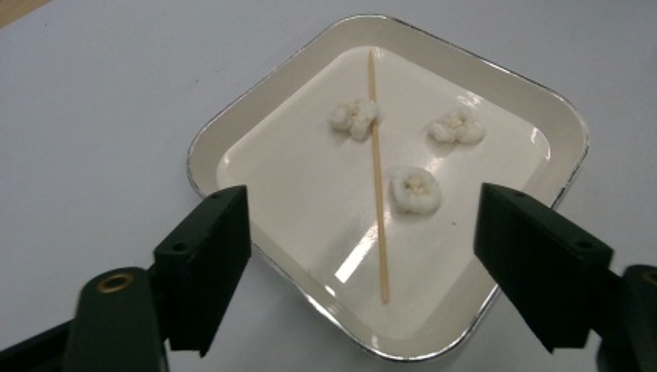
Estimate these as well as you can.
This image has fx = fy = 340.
What's the camera's distance to the wooden skewer at x=375, y=172? Use centimetres. Roughly 16.9 centimetres
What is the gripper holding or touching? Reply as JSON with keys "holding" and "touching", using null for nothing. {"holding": null, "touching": null}
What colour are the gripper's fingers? Black or very dark
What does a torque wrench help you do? It helps you tighten a bolt or nut to a specific torque.
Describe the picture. A dark gripper is open above a cream tray with a silvery rim, which holds a thin wooden stick and three fluffy white clumps that look like cotton balls.
